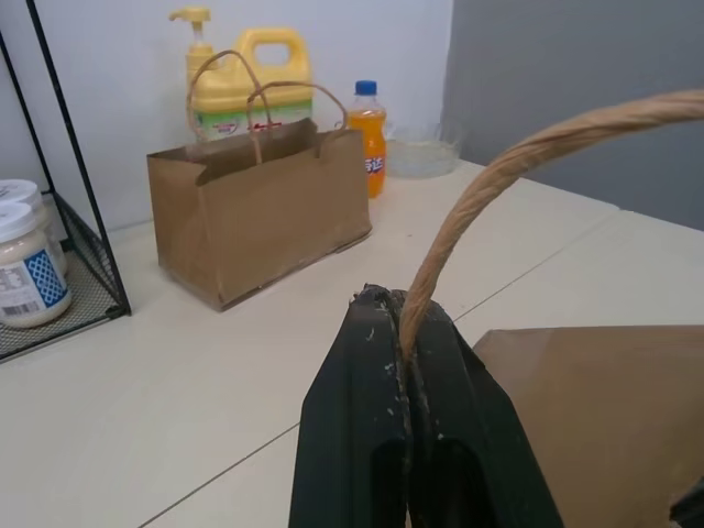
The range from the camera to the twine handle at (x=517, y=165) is 2.4in.
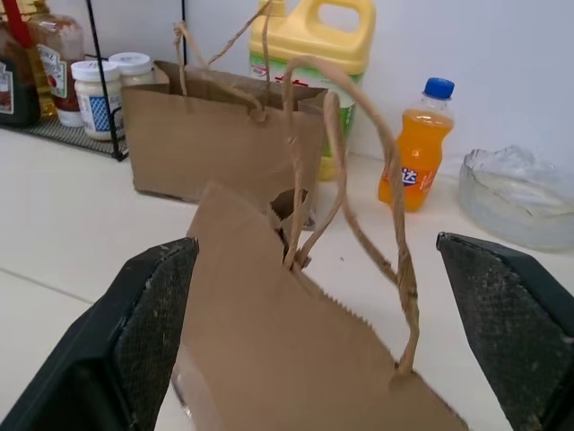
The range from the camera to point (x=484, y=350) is 3.1in.
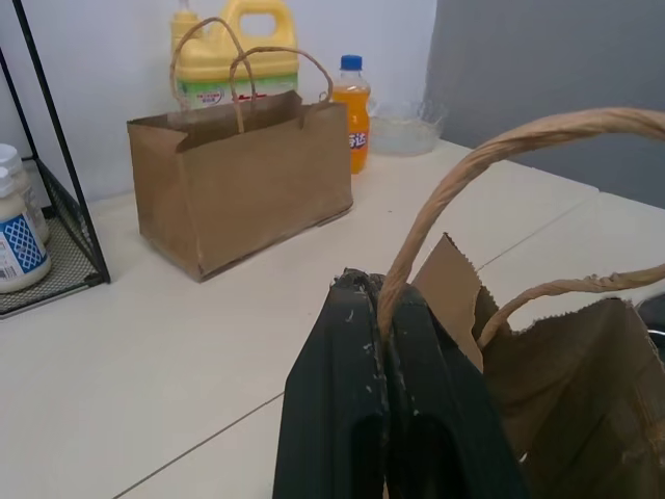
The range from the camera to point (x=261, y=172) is 15.1in.
